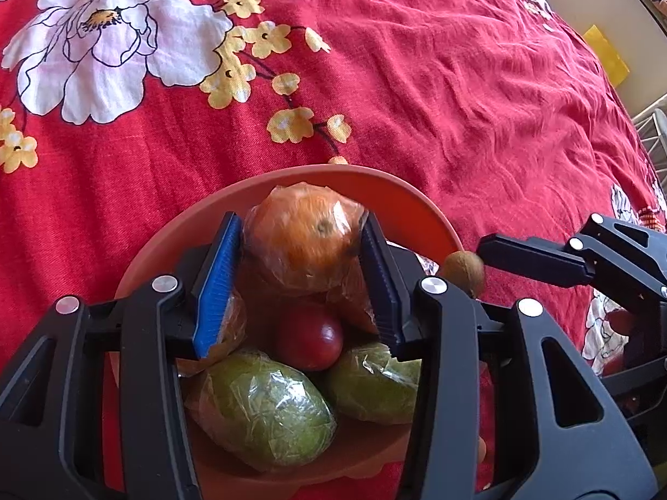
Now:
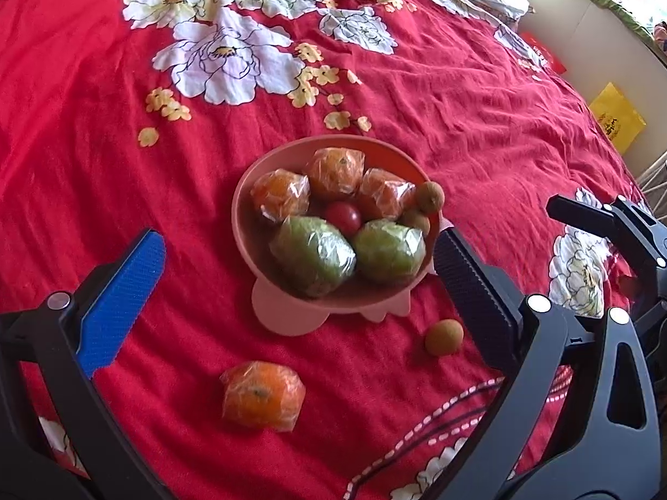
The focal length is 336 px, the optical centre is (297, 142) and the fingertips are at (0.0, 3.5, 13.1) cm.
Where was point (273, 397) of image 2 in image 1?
out of view
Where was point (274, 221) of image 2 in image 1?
[185, 376]
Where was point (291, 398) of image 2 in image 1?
out of view
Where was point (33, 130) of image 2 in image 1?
out of view
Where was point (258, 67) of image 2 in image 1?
[155, 36]
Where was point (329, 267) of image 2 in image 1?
[293, 459]
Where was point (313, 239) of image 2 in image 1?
[257, 428]
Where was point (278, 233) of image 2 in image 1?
[198, 396]
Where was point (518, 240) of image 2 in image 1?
[561, 295]
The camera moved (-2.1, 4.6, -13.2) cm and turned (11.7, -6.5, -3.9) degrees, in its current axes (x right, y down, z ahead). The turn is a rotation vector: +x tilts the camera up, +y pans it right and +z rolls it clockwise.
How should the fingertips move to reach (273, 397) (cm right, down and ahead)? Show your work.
Same point in image 1: out of view, so can't triangulate
Depth by eye ≈ 13.4 cm
Right of the camera ≈ -1.2 cm
Down from the camera ≈ 13.0 cm
Offset = (right, down, depth) - fingertips = (-1.2, 13.0, 13.4) - (0.0, 3.5, 13.1) = (-1.2, 9.5, 0.3) cm
Between the fingers? no
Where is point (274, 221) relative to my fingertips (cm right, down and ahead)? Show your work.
Same point in image 1: (185, 376)
Lens distortion: too large to triangulate
Depth by eye ≈ 20.9 cm
Right of the camera ≈ -1.4 cm
Down from the camera ≈ 5.1 cm
Offset = (right, down, depth) - fingertips = (-1.4, 5.1, 20.9) - (0.0, 3.5, 13.1) = (-1.4, 1.6, 7.8) cm
Between the fingers? no
